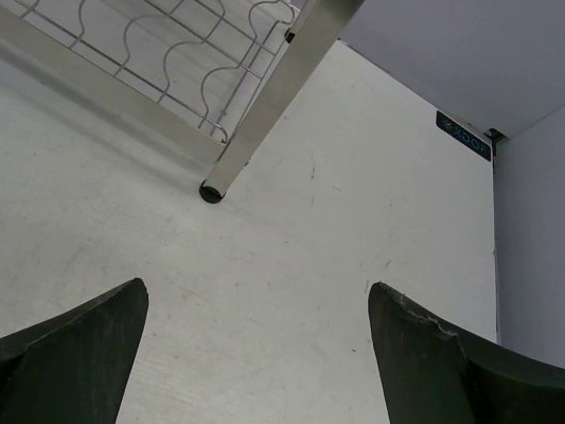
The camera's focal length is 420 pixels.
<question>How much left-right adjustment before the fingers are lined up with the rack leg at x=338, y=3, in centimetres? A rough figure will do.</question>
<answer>4 cm to the right, roughly.</answer>
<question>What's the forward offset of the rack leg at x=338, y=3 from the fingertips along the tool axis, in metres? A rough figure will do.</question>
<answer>Something like 0.15 m.</answer>
